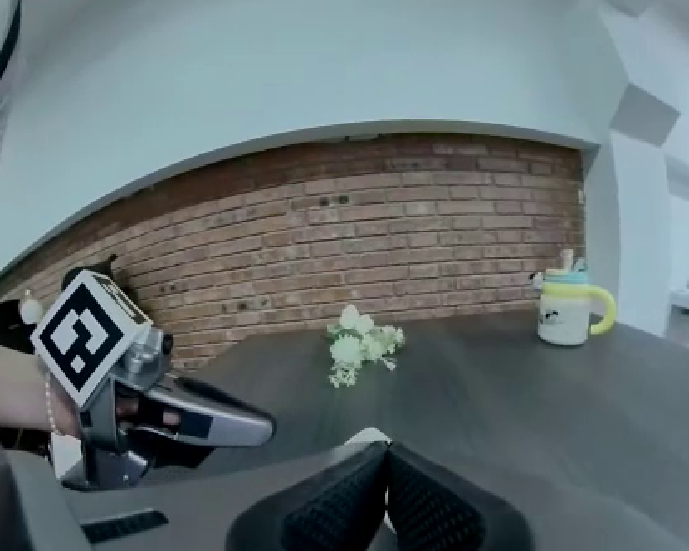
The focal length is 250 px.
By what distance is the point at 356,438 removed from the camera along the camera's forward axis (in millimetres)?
224

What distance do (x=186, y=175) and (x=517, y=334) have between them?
134.3 centimetres

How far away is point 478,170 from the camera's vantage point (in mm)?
883

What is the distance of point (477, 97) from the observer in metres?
0.747

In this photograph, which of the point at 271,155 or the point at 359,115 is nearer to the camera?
the point at 359,115

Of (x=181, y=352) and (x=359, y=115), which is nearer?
(x=359, y=115)

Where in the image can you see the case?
(367, 440)

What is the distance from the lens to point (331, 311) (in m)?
0.976

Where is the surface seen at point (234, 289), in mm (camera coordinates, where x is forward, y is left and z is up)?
(1016, 449, -48)

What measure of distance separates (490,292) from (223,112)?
1220mm

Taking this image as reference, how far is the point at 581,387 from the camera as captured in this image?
10.14 inches

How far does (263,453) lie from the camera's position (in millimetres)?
260

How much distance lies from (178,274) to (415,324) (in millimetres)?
1011

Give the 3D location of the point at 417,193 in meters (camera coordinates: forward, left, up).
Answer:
(0.917, -0.264, 0.314)

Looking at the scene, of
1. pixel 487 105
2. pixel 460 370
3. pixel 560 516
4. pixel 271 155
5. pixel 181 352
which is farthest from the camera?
pixel 181 352

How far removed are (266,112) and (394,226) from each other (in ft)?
1.999

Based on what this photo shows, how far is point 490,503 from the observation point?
0.044 m

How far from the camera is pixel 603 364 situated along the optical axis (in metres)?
0.300
